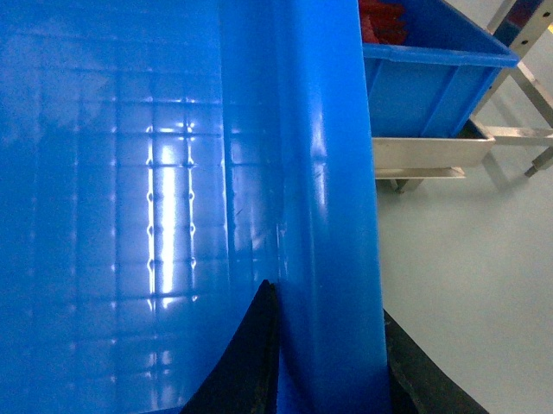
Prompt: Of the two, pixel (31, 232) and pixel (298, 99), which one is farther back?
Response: pixel (31, 232)

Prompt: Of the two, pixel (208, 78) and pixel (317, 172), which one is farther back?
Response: pixel (208, 78)

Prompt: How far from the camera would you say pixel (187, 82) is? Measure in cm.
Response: 23.1

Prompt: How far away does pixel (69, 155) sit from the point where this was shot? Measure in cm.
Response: 20.5

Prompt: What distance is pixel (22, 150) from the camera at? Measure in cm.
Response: 21.1

